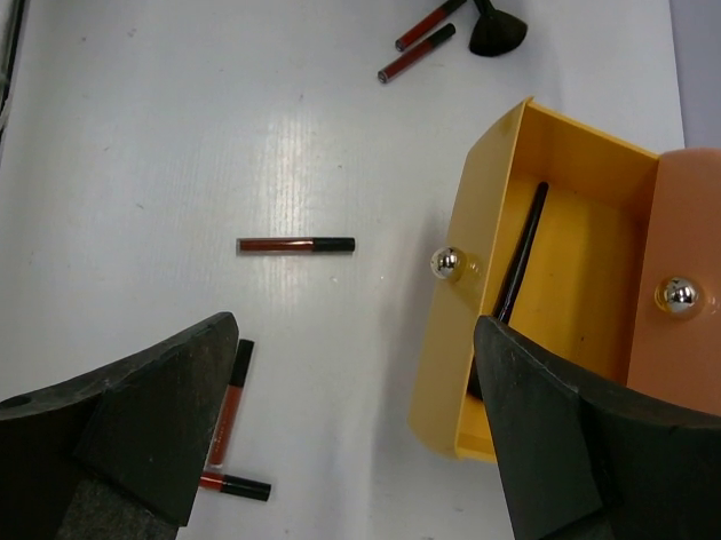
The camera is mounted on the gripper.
Query: How far is pixel 111,304 from me, looking through this camera?
Result: 36.7 centimeters
Query: Pixel 306,426 vs pixel 546,396: is the first one nearer the camera?
Result: no
Query: Let me know the depth of pixel 268,152.
Result: 41.5 centimeters
Query: what depth is the thin black stick seen at 521,265 at
Result: 33.0 centimeters
Query: the depth at pixel 29,286?
Result: 35.7 centimeters
